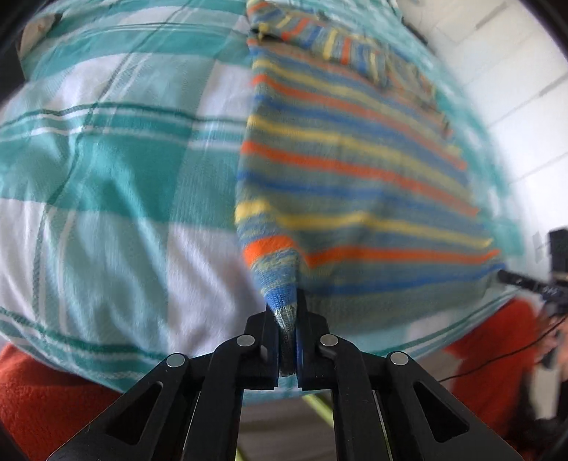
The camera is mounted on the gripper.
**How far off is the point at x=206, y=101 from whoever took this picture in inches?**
approximately 6.0in

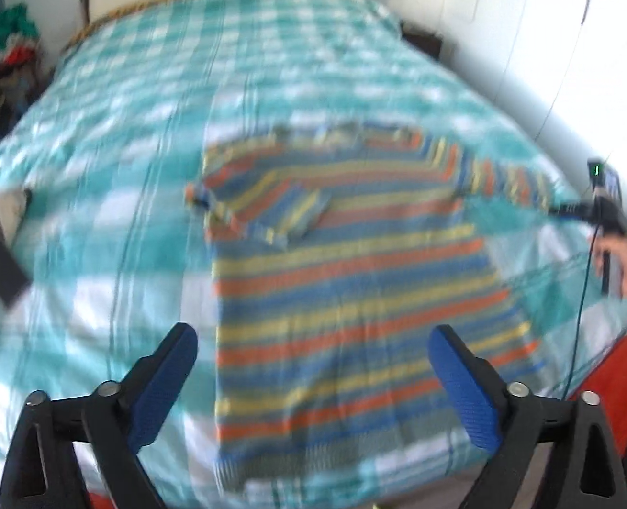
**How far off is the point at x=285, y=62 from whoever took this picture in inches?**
approximately 29.6in

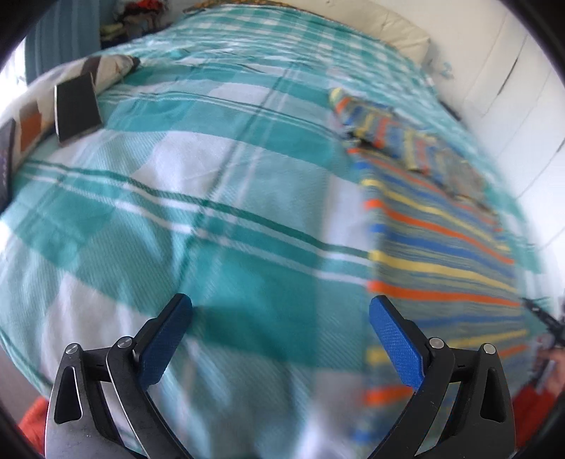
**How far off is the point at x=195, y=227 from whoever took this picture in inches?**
approximately 5.3in

